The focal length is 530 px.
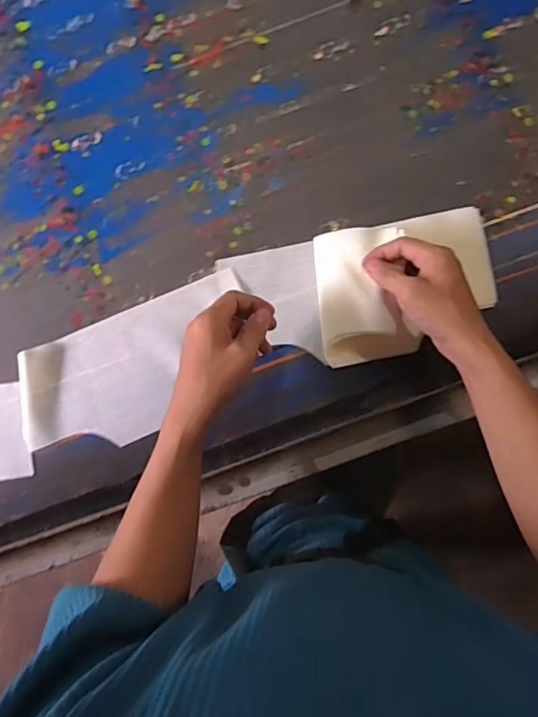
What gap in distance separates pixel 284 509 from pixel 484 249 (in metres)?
0.40

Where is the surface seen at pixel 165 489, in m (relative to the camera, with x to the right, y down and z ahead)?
(-0.087, 0.110, 0.443)

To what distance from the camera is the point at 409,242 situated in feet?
1.62

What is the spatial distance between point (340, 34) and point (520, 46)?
0.662 ft

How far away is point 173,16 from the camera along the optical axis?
24.75 inches

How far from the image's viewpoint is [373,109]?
0.59 metres

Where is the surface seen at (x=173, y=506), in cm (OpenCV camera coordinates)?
(-8.1, 12.5, 44.7)

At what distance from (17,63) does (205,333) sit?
45.2cm

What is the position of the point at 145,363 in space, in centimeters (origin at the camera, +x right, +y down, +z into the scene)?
(-13.5, 0.6, 57.9)

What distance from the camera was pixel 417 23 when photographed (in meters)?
0.60

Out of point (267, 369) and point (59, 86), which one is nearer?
point (267, 369)

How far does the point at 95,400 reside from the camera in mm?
574

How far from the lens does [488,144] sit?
0.58 m

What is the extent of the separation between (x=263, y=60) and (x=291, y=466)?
18.29 inches

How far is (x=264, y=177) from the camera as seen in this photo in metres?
0.59

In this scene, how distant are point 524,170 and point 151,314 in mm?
436

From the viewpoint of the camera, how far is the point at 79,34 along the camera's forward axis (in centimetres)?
63.4

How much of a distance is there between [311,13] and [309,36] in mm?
30

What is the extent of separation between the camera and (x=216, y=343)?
1.482ft
